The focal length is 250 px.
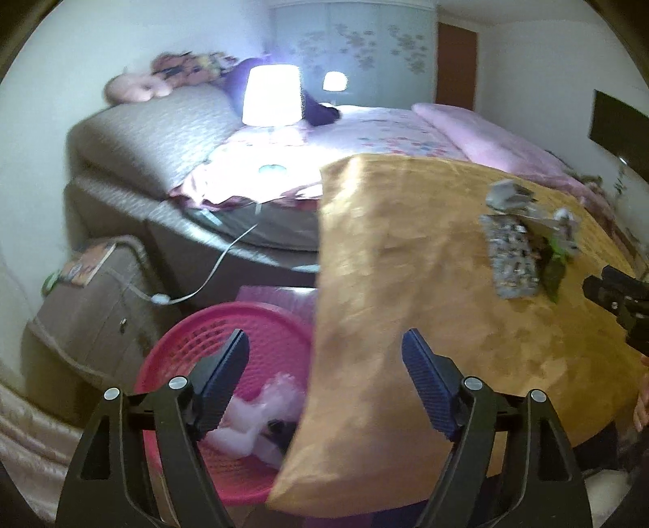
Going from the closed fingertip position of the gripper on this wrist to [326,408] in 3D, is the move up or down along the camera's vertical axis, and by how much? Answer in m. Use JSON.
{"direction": "down", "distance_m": 0.061}

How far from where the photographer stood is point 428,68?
2409 mm

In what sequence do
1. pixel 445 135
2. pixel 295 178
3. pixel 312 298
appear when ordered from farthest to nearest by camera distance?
pixel 445 135, pixel 295 178, pixel 312 298

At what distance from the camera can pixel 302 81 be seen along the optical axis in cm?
273.2

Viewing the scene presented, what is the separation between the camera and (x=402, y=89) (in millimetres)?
2697

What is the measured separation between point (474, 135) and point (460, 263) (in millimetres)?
978

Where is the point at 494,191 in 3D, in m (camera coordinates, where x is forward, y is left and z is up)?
(0.217, -0.185, 0.085)

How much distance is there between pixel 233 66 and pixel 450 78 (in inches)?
119.21

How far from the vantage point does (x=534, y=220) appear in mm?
200

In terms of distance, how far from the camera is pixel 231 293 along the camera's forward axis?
0.81m

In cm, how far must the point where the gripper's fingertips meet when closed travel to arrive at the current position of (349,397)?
5.4

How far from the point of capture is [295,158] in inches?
33.48

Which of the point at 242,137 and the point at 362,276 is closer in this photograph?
the point at 362,276

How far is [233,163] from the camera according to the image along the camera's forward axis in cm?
83.2

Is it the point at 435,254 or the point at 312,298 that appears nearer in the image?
the point at 435,254

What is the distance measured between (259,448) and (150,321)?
2.218ft

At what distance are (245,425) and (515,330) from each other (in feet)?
0.97

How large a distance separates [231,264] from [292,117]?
0.47 metres

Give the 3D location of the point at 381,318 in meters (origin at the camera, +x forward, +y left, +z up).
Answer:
(0.176, -0.041, -0.035)

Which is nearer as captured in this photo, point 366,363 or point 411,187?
point 366,363

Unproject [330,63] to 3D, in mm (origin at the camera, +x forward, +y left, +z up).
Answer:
(2551, -80, 2806)

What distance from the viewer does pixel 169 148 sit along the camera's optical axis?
689 millimetres

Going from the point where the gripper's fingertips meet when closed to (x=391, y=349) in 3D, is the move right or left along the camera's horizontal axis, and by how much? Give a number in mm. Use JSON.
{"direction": "right", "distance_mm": 45}

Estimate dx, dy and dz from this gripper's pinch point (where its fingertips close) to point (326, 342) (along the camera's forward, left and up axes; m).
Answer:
(0.064, -0.002, -0.023)

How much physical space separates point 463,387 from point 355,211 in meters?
0.25

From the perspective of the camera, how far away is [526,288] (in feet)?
0.58

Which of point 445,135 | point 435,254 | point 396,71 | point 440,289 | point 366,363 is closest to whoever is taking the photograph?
point 366,363
